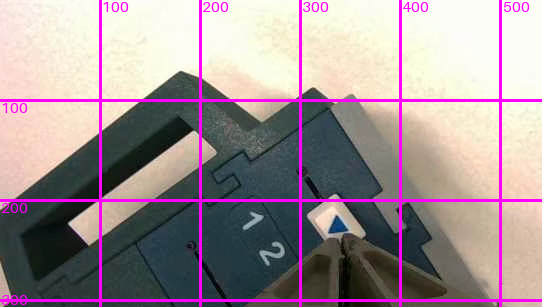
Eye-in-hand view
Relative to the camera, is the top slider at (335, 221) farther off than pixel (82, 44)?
nope
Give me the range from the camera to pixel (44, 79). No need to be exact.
about 0.30 meters
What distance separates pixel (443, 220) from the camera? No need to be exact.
about 0.23 meters
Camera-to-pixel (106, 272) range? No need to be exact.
about 0.19 meters
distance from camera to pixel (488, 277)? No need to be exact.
about 0.23 meters
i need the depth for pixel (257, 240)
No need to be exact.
about 0.17 meters
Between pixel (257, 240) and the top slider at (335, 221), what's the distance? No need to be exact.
about 0.03 meters
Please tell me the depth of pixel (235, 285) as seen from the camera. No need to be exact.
about 0.17 meters
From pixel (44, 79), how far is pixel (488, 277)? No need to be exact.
about 0.31 meters
